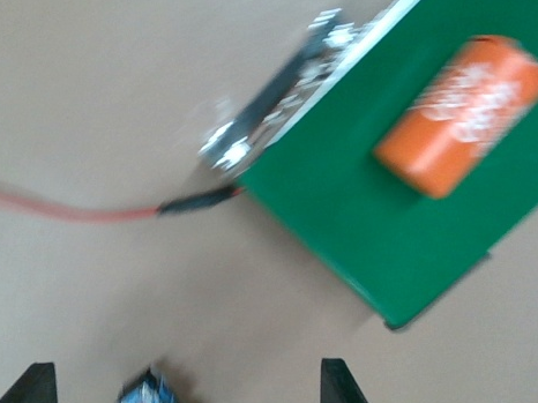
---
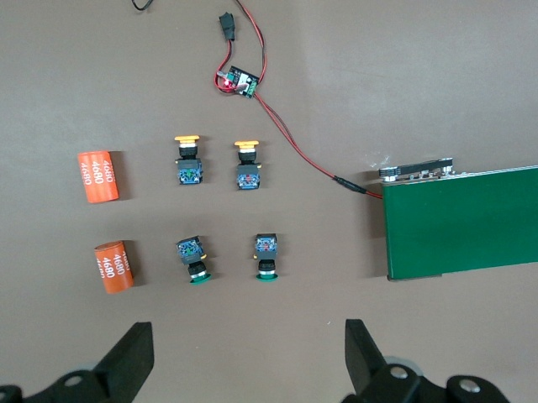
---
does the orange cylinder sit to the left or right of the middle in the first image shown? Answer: Right
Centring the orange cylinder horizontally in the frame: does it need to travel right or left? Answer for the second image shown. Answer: Right
